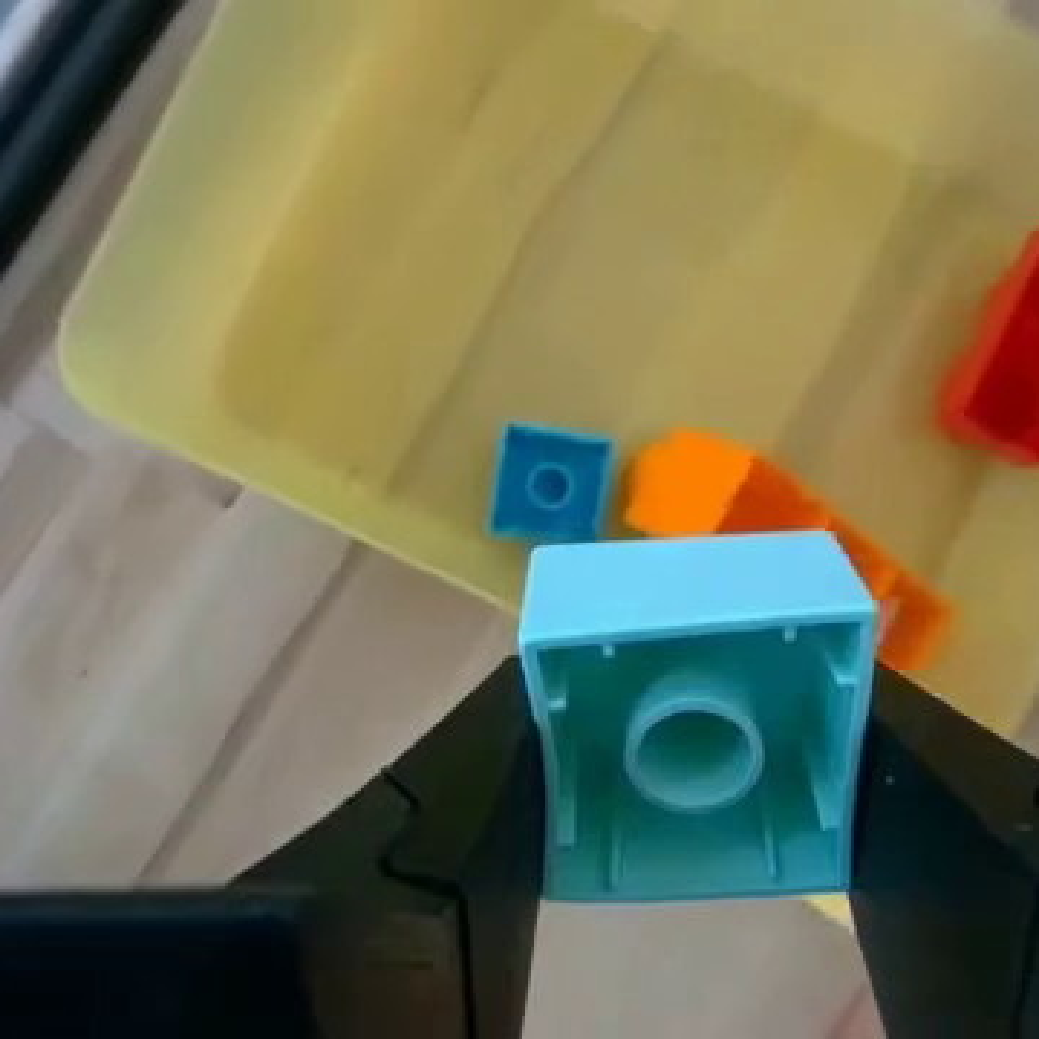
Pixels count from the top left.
The width of the small light blue block @ (x=694, y=636) is 30 mm.
